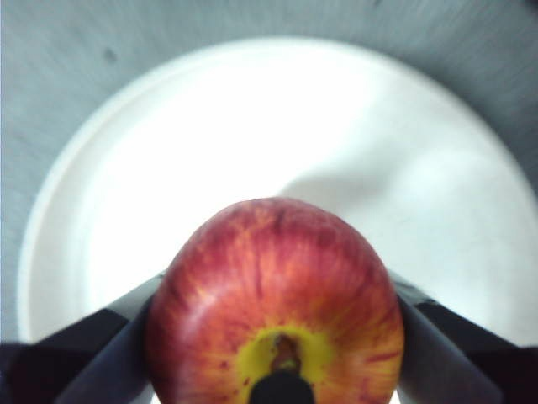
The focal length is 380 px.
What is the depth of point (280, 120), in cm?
15.7
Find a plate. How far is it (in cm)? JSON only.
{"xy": [331, 125], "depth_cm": 15.3}
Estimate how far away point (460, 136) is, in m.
0.139
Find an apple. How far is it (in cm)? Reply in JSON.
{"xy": [275, 286], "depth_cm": 8.2}
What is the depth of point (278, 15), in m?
0.166
